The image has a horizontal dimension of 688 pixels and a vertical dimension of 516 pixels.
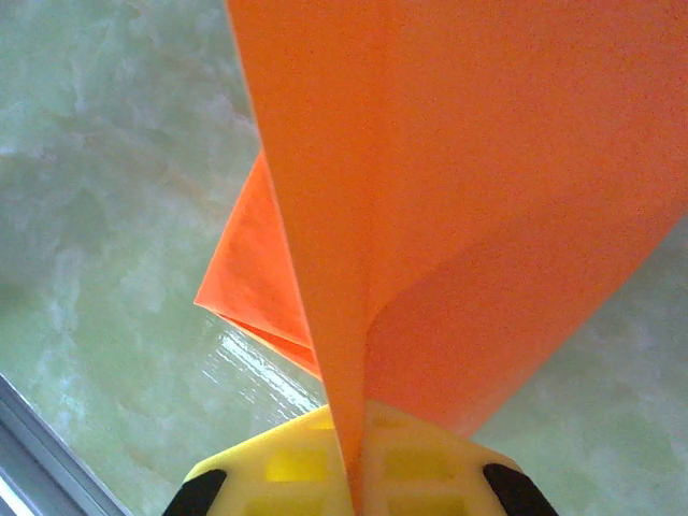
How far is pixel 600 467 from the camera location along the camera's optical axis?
0.520ft

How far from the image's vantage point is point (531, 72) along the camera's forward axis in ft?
0.53

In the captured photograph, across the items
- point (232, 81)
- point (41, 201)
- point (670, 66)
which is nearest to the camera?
point (670, 66)

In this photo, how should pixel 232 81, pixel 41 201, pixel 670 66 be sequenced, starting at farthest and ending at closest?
pixel 41 201
pixel 232 81
pixel 670 66

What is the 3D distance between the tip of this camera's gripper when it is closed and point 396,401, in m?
0.08

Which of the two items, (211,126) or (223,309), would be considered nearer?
(223,309)

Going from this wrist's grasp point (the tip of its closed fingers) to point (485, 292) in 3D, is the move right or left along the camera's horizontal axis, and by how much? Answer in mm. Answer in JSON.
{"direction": "right", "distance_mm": 53}

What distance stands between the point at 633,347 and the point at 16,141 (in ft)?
1.07

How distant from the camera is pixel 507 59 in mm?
164

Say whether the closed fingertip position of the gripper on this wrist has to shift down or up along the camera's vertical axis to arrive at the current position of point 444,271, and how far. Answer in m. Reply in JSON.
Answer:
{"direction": "up", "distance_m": 0.031}

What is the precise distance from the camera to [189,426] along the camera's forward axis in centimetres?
20.2

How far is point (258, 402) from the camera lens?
19.4cm

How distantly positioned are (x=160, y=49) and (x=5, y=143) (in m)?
0.11

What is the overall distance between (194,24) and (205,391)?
0.608ft

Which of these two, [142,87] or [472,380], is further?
[142,87]

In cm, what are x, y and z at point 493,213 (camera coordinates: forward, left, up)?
(16.6, -5.8, 1.8)

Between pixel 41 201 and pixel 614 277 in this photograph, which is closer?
pixel 614 277

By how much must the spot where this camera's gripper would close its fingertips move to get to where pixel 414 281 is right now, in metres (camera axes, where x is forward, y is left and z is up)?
(0.079, -0.026, 0.027)

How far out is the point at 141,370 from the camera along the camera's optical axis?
0.689 ft

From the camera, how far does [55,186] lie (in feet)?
0.75

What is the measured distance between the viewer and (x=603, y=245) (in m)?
0.16

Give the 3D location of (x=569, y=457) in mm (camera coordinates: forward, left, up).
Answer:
(161, -87, -77)

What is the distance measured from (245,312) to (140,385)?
7.7cm

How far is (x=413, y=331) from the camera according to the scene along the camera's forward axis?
0.561 ft

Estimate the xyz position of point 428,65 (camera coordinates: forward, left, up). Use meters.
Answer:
(0.170, -0.033, 0.079)

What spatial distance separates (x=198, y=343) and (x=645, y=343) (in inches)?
7.53
